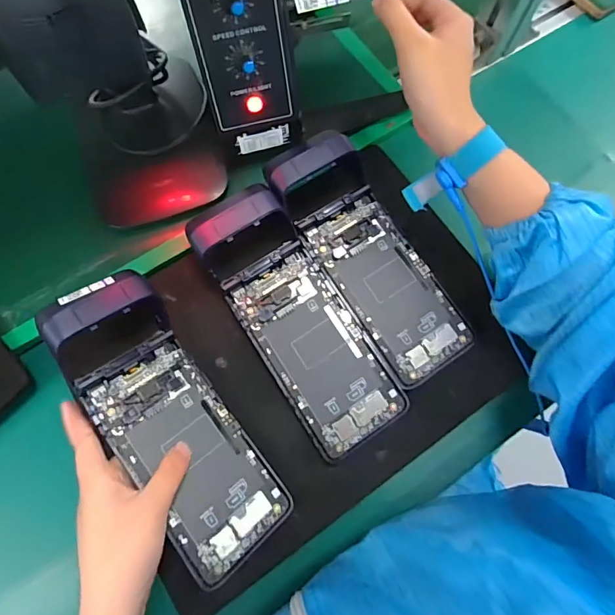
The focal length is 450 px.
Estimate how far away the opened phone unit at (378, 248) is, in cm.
37.7
